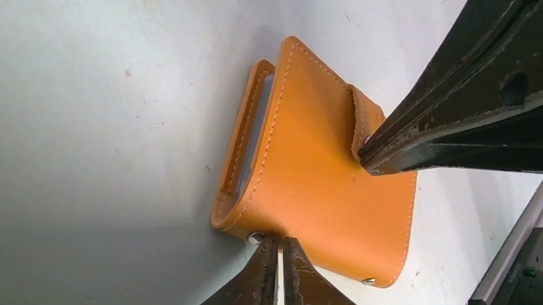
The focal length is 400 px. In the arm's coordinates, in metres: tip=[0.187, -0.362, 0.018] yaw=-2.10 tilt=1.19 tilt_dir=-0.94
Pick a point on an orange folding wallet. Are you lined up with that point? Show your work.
Orange folding wallet: at (300, 193)
Where the gripper would land if it went straight down: (259, 247)
Offset right in the picture: about 0.002 m
Offset up in the picture: about 0.020 m
Picture right, in the arm's axes = (cos(yaw), sin(yaw)) = (cos(-2.10), sin(-2.10)) = (-0.505, -0.863)
Picture up, in the arm's axes = (-sin(yaw), cos(yaw)) = (0.863, -0.505)
Move = offset right * picture right + offset up * picture up = 0.002 * (-0.505, -0.863) + 0.020 * (0.863, -0.505) = (0.016, -0.012) m
Goal = tip + move = (0.187, -0.362) + (0.016, -0.012) = (0.203, -0.374) m
Distance to move = sqrt(0.016^2 + (-0.012)^2) = 0.02000 m
Lined up (within 0.02 m)? 0.02000 >= 0.02, so no
